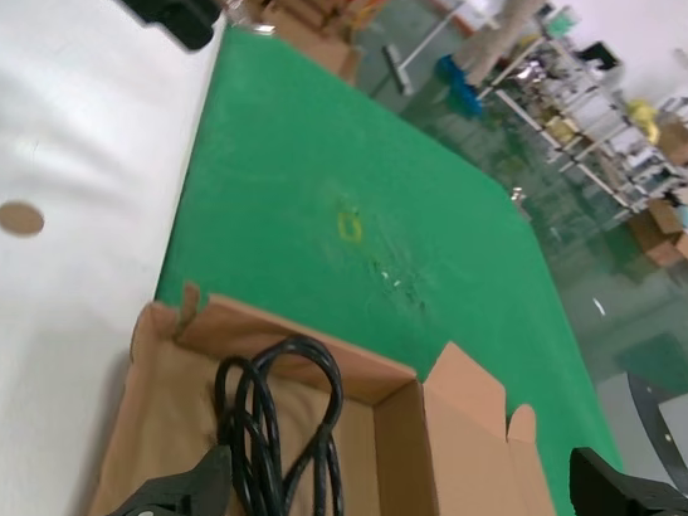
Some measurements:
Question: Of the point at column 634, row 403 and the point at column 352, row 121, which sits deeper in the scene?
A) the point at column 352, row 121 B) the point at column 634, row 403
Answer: B)

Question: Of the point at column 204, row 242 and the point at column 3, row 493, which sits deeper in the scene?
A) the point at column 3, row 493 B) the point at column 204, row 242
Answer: B)

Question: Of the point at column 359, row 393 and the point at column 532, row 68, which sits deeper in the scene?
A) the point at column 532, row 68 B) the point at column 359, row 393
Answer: A)

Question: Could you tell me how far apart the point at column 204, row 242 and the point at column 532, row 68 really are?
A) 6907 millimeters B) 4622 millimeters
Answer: B)

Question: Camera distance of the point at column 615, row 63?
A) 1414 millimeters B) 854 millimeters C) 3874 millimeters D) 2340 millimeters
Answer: C)

